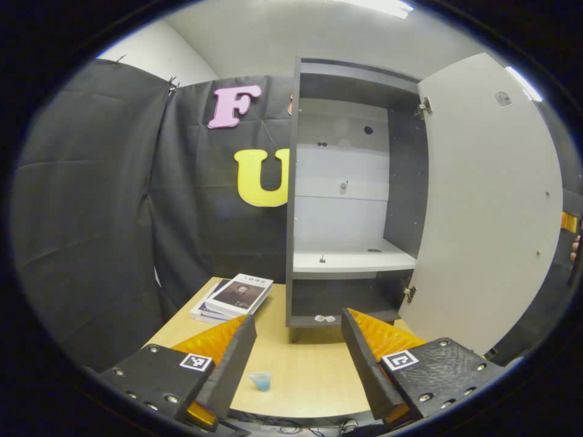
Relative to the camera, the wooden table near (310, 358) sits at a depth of 45.7 cm.
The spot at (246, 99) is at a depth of 89.2 cm.
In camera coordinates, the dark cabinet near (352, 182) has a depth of 71.2 cm.
